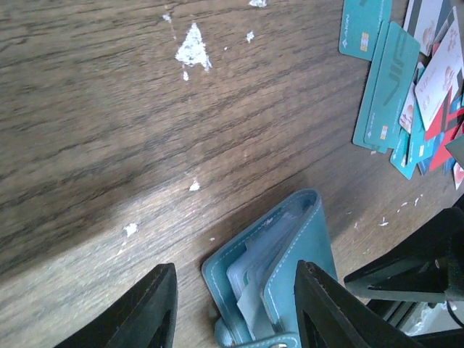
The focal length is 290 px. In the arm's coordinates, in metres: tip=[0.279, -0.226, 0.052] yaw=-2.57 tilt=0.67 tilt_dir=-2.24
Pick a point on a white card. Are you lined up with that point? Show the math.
White card: pixel (436, 83)
Where the gripper would land if it went straight down: (177, 234)
Gap right in the picture ≈ 0.255 m
Gap up in the picture ≈ 0.076 m
Picture right, in the arm's axes = (cos(yaw), sin(yaw)) = (cos(-2.57), sin(-2.57)) = (-0.841, -0.541)
Picture up, in the arm's axes = (-sin(yaw), cos(yaw)) = (0.541, -0.841)
Move = gap right × picture right + gap up × picture up = 0.255 × (-0.841, -0.541) + 0.076 × (0.541, -0.841) = (-0.173, -0.202) m
New position = tip + move = (0.279, -0.226) + (-0.173, -0.202) = (0.106, -0.428) m
Length of the move = √((-0.173)² + (-0.202)²) = 0.266 m
Lined up (within 0.02 m)? 0.266 ≥ 0.02, so no
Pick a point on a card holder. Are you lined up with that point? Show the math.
Card holder: pixel (307, 243)
Where the gripper would land if it went straight down: (177, 234)
Gap right in the picture ≈ 0.063 m
Gap up in the picture ≈ -0.015 m
Picture right, in the arm's axes = (cos(yaw), sin(yaw)) = (cos(-2.57), sin(-2.57)) = (-0.841, -0.541)
Picture up, in the arm's axes = (-sin(yaw), cos(yaw)) = (0.541, -0.841)
Move = gap right × picture right + gap up × picture up = 0.063 × (-0.841, -0.541) + (-0.015) × (0.541, -0.841) = (-0.061, -0.021) m
New position = tip + move = (0.279, -0.226) + (-0.061, -0.021) = (0.218, -0.247) m
Length of the move = √((-0.061)² + (-0.021)²) = 0.065 m
Lined up (within 0.02 m)? 0.065 ≥ 0.02, so no
